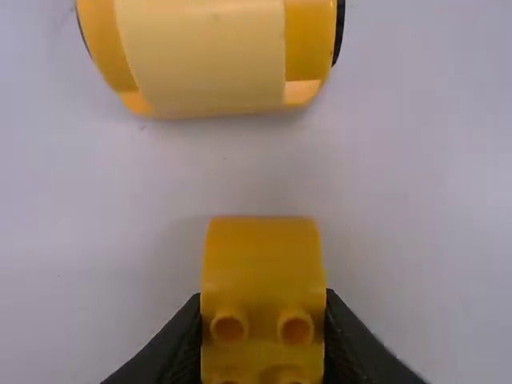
> Check whether the yellow curved block @ column 264, row 288 sits less than 5 cm away from the jaw tips.
Yep
